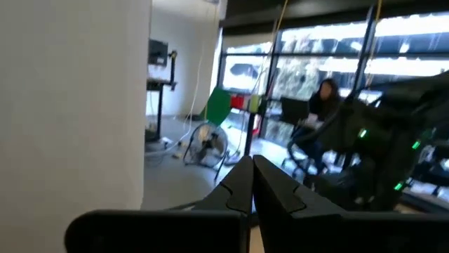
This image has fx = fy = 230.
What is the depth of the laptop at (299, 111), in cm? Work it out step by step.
True size ≈ 31.2 cm
Endpoints: (282, 111), (309, 111)
Apparent size = 309 - 282 = 27 px
Depth = focal length × true size / apparent size = 230 × 31.2 / 27 = 265.8 cm
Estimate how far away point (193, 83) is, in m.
4.810
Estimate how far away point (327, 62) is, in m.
3.407
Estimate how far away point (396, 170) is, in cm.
28.5
